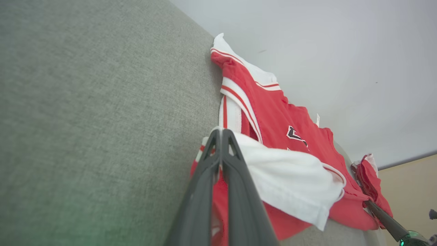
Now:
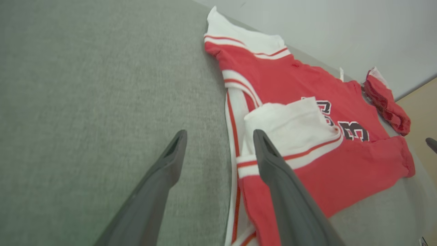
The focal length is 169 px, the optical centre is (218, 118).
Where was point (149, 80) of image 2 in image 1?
[127, 204]
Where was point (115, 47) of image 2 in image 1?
[89, 131]
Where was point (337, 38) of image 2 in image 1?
[338, 106]
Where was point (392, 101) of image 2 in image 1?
[380, 194]
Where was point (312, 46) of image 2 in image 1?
[314, 106]
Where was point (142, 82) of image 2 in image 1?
[115, 211]
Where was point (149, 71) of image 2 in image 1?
[133, 184]
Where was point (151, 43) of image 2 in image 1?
[150, 121]
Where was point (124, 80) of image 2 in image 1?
[84, 209]
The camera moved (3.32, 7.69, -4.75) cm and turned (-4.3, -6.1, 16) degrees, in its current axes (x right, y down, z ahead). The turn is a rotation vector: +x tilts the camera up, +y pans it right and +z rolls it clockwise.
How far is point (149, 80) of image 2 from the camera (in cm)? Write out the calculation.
Same point in image 1: (127, 204)
Lens distortion: small
Corrected for the turn = (127, 204) rotated by (4.3, 6.1, -16) degrees = (175, 203)
Parallax in y = 203 − 80 = 123 px
Pixels from centre = 203 − 118 = 85 px
Depth = (focal length × move down − pixels from centre × move ahead) / parallax = (169 × 7.69 − 85 × (-4.75)) / 123 = (1299.61 − (-403.75)) / 123 = 1703.36 / 123 = 13.8 cm
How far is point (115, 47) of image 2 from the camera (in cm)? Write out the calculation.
Same point in image 1: (89, 131)
Lens distortion: small
Corrected for the turn = (89, 131) rotated by (4.3, 6.1, -16) degrees = (122, 148)
Parallax in y = 148 − 47 = 101 px
Pixels from centre = 148 − 118 = 30 px
Depth = (focal length × move down − pixels from centre × move ahead) / parallax = (169 × 7.69 − 30 × (-4.75)) / 101 = (1299.61 − (-142.5)) / 101 = 1442.11 / 101 = 14.3 cm
